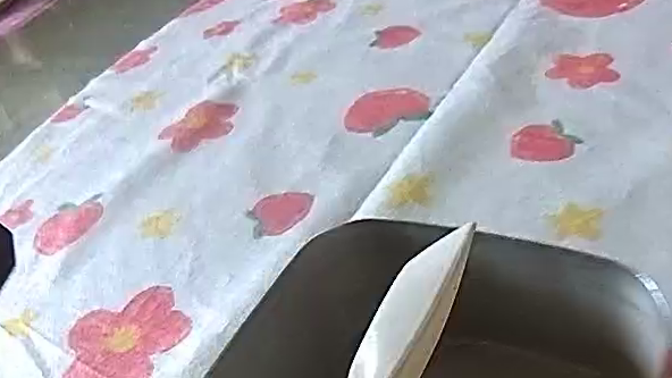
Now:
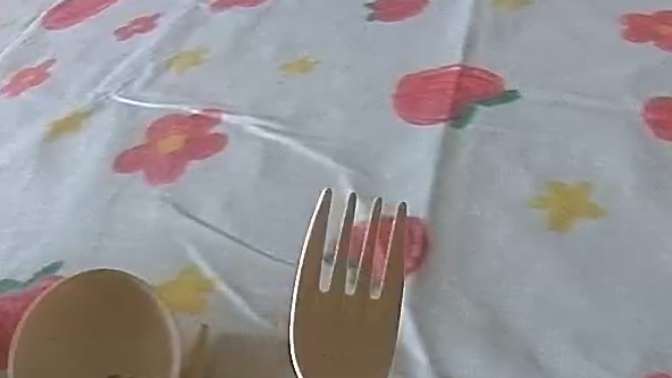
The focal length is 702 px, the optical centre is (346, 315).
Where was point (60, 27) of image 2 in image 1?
[580, 15]
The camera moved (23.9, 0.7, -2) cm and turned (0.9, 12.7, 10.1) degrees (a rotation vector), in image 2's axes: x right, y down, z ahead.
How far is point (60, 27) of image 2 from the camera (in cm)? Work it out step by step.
Same point in image 1: (580, 15)
Lens distortion: too large to triangulate
Depth ≈ 46.6 cm
